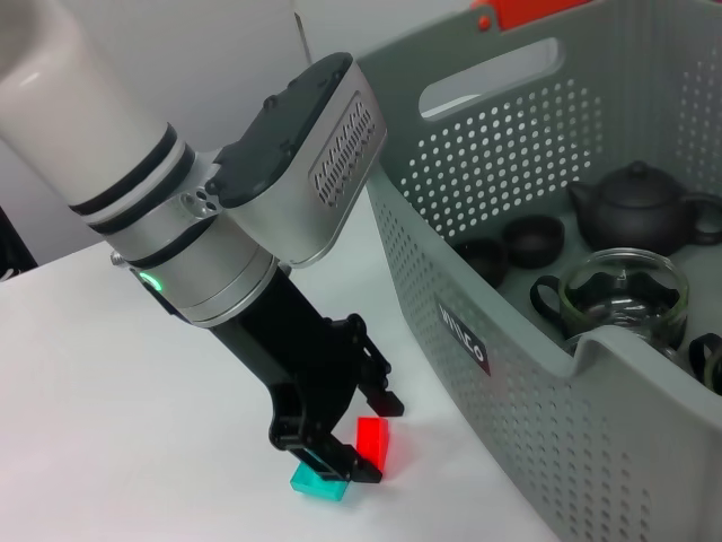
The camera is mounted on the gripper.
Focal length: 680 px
Tell me if the red block at pixel [371, 446] is farther away than point [355, 92]. Format: JSON
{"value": true}

What's the length of the vector from the dark teapot at pixel [637, 209] to the red block at pixel [371, 446]? Measure in inches. Format: JSON
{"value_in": 9.9}

camera distance: point [589, 328] less than point [687, 495]? Format: JSON
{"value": false}

Work out how far the dark teapot at pixel [637, 209] is from the camera's viewpoint. Measure in inches. Format: JSON
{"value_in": 19.0}

Could you estimate how far point [595, 279] is from the camera? Measure in inches. Format: JSON
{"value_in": 18.0}

What's the range from the camera to point [692, 69]? Measure in inches. Format: JSON
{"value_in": 18.7}

Figure out whether point [301, 117] or point [95, 303] is nearer the camera. Format: JSON
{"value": "point [301, 117]"}

